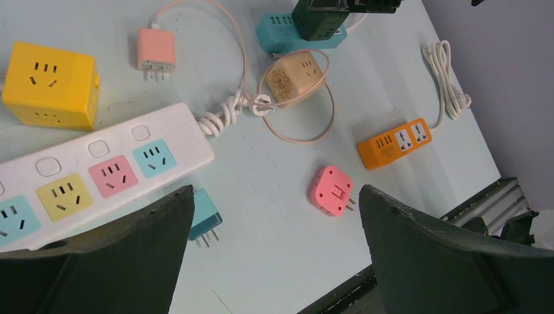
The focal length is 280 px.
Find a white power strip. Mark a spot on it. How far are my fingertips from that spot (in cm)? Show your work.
Where the fingertips would meet: at (276, 193), depth ≈ 14.9 cm
White power strip: at (72, 181), depth ≈ 25.7 cm
Ahead = object depth − fingertip depth = 25.7 − 14.9 = 10.8 cm
Right of the fingertips ≈ -19.0 cm
Down from the fingertips ≈ 0.3 cm
Straight-line distance = √(ahead² + right² + down²) = √(10.8² + (-19.0)² + 0.3²) = 21.9 cm
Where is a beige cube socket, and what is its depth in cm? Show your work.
Position in the image: (294, 73)
Edges: (269, 88), (316, 61)
Apparent size = √((316 − 269)² + (88 − 61)²) = 54 px
Real size ≈ 7.6 cm
Depth = focal length × real size ÷ apparent size = 280 × 7.6 ÷ 54 = 39.4 cm
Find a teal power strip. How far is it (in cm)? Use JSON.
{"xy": [279, 38], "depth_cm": 41.5}
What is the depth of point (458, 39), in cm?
68.8
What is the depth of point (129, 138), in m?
0.289
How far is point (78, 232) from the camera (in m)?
0.266
